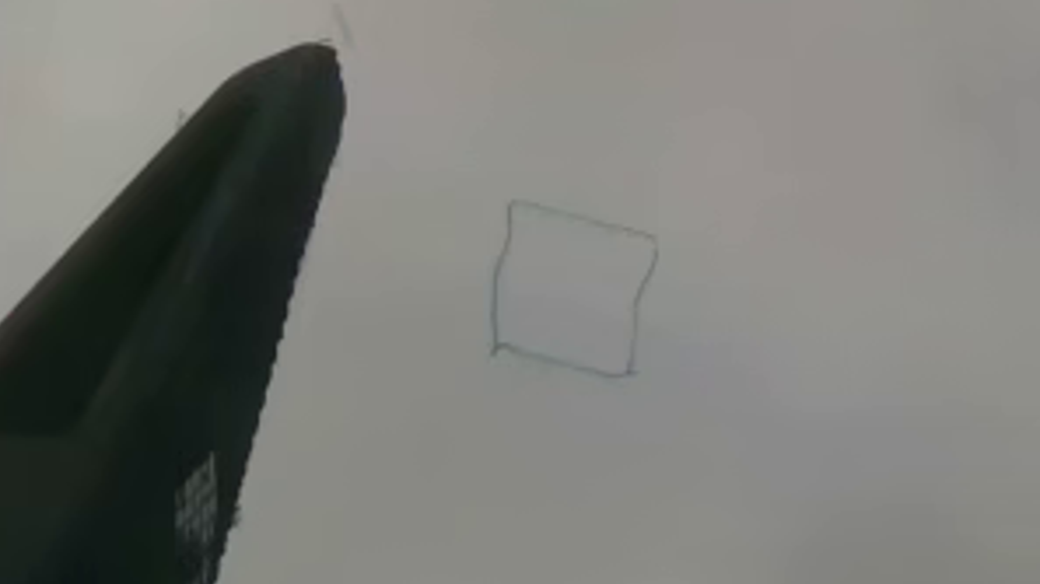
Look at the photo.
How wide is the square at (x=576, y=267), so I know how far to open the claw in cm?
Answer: roughly 4.8 centimeters
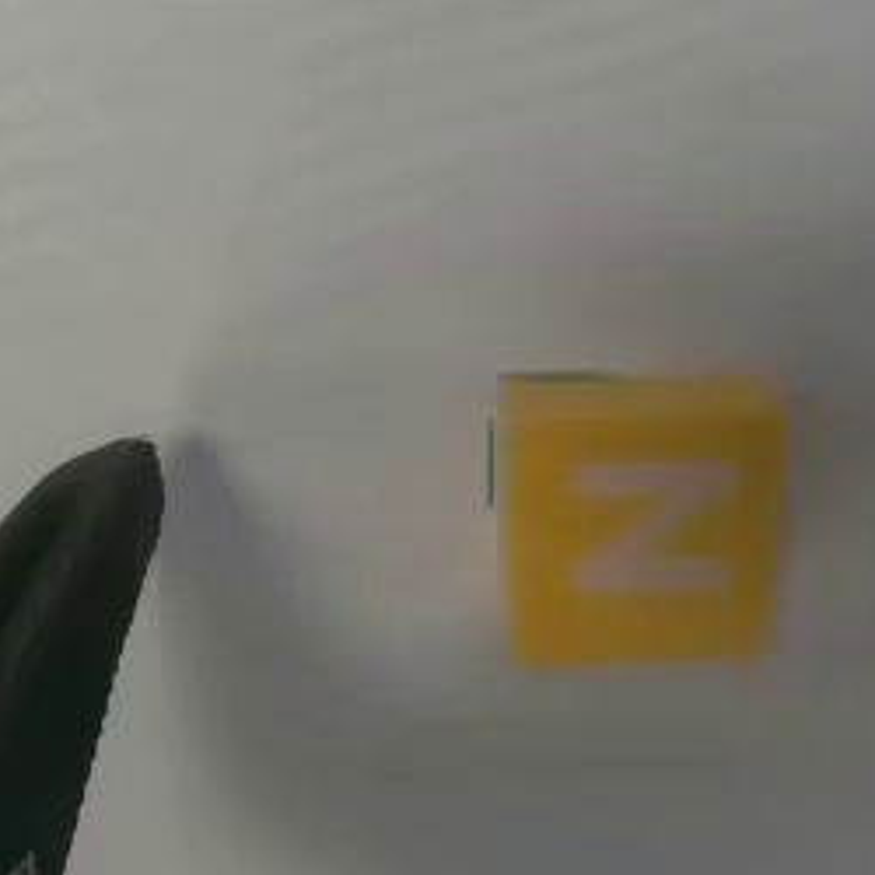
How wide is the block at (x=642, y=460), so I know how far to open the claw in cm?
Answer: roughly 2.9 centimeters
